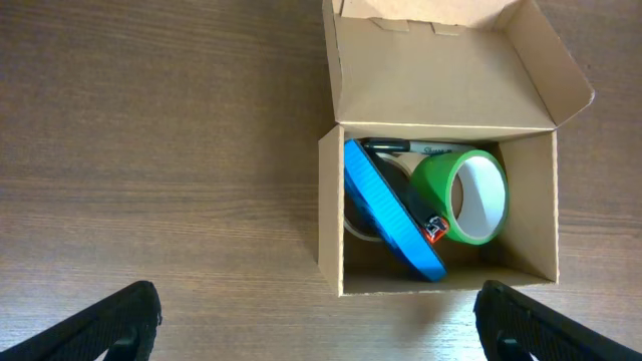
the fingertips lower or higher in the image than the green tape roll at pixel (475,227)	Lower
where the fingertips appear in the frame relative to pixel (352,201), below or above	Below
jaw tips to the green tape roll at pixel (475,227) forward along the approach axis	20.4 cm
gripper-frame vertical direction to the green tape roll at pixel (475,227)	Down
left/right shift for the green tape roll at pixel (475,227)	Right by 15.6 cm
